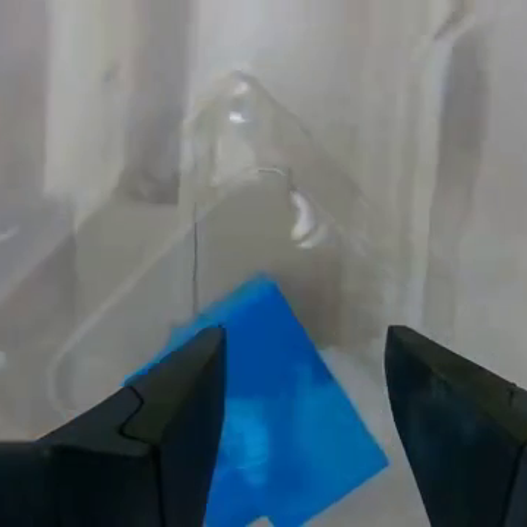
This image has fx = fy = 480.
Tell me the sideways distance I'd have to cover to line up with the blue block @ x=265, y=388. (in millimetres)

The off-center distance of the blue block @ x=265, y=388 from the gripper centerline is 11 millimetres to the left.

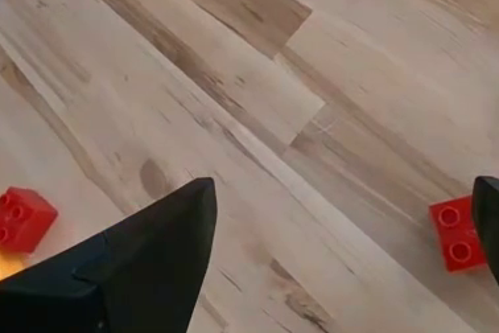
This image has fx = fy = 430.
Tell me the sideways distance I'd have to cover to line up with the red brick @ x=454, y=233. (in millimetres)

The off-center distance of the red brick @ x=454, y=233 from the gripper centerline is 58 millimetres to the right.

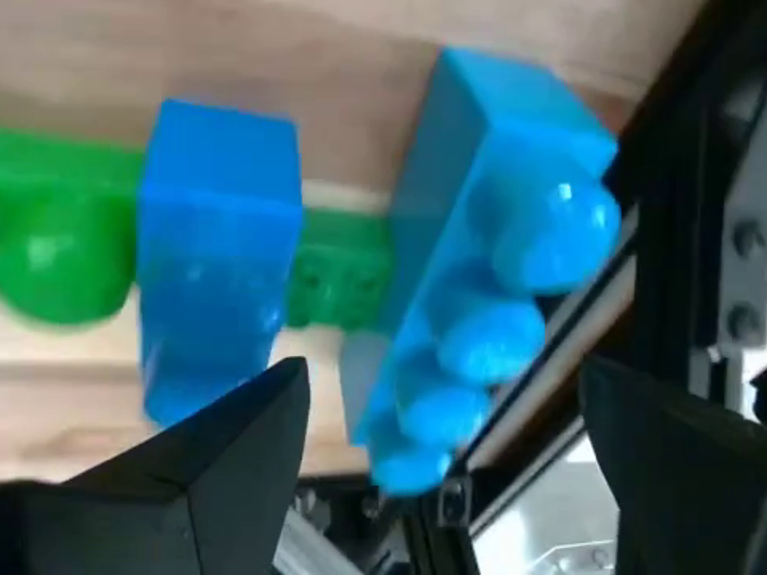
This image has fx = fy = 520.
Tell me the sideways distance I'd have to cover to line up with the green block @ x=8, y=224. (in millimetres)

The off-center distance of the green block @ x=8, y=224 from the gripper centerline is 90 millimetres to the left.

